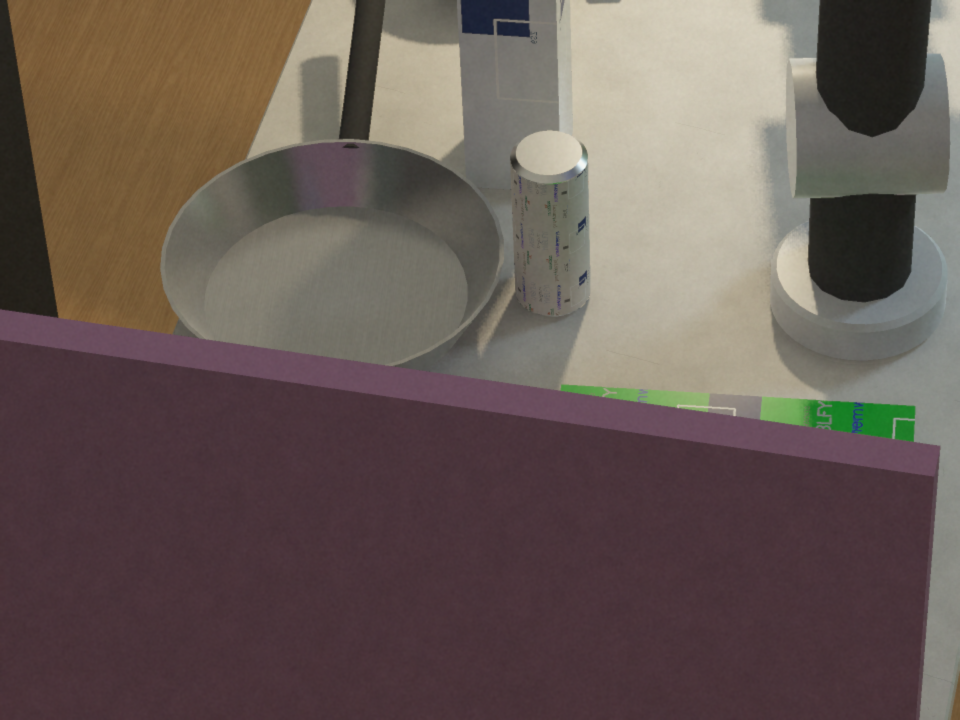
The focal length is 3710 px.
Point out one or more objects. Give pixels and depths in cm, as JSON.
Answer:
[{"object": "can", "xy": [551, 223], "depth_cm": 253.0}]

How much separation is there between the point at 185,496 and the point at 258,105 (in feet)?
7.306

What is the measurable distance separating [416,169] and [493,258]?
11.1 cm

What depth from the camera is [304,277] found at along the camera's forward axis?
2630 mm

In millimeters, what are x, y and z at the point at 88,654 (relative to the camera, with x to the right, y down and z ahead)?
(-207, 156, 1962)

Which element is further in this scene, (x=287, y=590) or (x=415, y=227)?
(x=415, y=227)

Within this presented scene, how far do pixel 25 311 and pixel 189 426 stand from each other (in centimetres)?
149.1

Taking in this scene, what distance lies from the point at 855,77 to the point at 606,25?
45.3 cm

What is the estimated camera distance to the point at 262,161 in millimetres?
2662

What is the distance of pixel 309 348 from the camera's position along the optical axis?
2.580 metres

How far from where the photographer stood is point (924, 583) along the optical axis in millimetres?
1769

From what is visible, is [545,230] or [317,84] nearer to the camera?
[545,230]

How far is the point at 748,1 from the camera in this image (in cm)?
283.3

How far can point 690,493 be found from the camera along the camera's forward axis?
1.763m

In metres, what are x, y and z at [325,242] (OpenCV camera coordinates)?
(-0.110, -0.084, 2.655)

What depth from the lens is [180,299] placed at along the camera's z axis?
257.8 cm

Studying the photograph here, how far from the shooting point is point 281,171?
2668 mm
